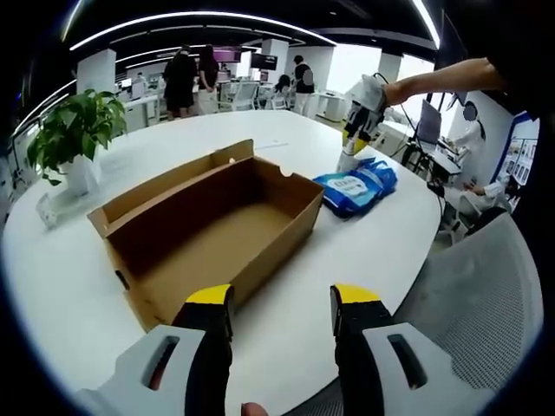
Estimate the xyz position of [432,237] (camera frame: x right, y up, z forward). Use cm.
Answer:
(38.4, -7.9, 35.6)

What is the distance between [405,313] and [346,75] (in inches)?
233.08

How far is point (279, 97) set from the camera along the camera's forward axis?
3103 millimetres

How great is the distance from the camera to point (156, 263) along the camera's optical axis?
0.22 m

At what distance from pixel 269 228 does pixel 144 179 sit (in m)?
0.37

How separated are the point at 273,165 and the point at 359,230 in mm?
210

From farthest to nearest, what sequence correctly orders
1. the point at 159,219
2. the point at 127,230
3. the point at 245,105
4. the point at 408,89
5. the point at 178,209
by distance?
the point at 245,105
the point at 408,89
the point at 178,209
the point at 159,219
the point at 127,230

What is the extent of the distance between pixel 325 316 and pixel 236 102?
272.9 cm

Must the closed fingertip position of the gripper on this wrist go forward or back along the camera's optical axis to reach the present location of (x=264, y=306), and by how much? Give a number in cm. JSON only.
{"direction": "forward", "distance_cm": 8.9}

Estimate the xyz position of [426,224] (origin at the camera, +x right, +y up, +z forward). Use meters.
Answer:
(0.390, -0.051, 0.392)

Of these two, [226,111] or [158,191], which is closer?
[158,191]

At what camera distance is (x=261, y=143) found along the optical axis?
24.49 inches

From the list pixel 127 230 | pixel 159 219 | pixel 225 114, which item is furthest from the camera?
pixel 225 114

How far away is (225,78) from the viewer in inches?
106.25

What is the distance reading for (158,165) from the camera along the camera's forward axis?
1.453ft

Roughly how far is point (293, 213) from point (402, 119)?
465.0 cm

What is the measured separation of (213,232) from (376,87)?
43.5 centimetres

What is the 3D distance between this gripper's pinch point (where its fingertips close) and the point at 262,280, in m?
0.12

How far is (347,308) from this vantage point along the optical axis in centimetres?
8.0

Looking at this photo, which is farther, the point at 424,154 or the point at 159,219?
the point at 424,154

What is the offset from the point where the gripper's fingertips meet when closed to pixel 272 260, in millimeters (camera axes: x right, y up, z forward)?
(-12, -17, 99)

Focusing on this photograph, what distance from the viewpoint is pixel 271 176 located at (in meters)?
0.33

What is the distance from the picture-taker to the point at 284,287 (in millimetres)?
239

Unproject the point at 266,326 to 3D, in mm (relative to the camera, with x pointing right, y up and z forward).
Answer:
(-22, -149, 192)

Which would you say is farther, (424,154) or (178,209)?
(424,154)

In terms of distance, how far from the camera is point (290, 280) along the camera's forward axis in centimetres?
24.9

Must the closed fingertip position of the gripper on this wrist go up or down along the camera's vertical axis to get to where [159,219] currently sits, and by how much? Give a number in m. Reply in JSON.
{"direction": "up", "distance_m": 0.031}
